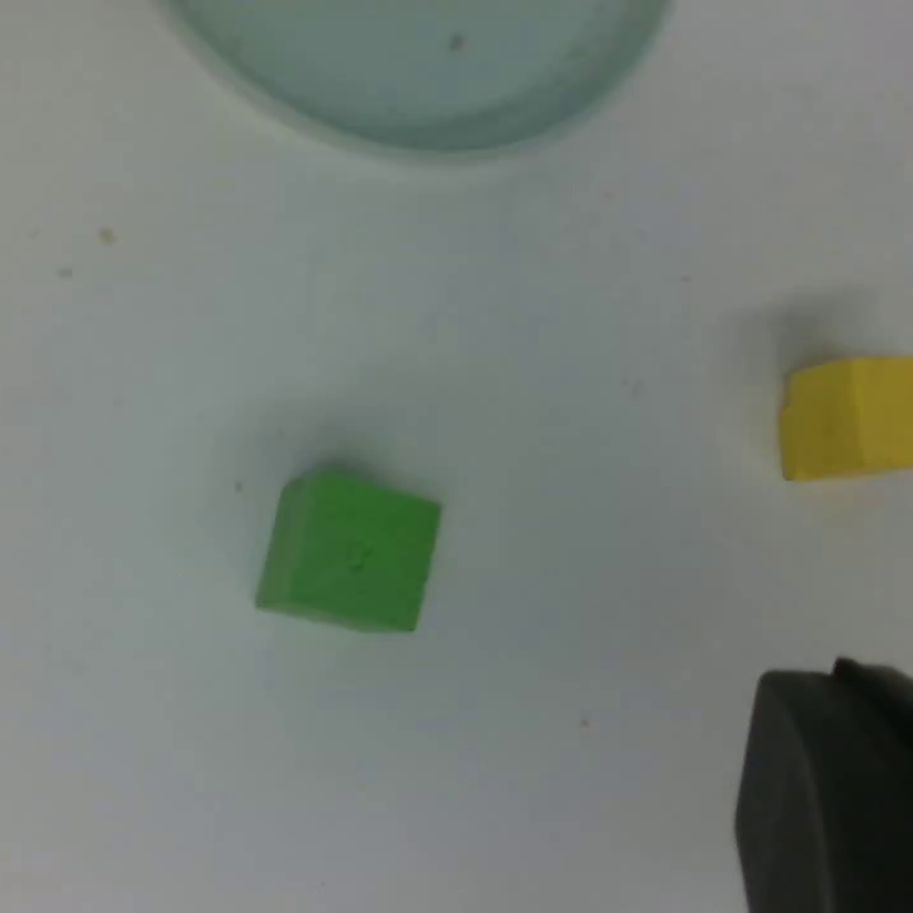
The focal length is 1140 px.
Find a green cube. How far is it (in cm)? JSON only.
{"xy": [349, 553], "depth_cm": 28.5}
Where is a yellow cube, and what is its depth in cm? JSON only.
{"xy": [861, 416], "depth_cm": 34.8}
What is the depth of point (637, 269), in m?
0.372
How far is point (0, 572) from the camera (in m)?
0.290
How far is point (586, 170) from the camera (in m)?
0.371
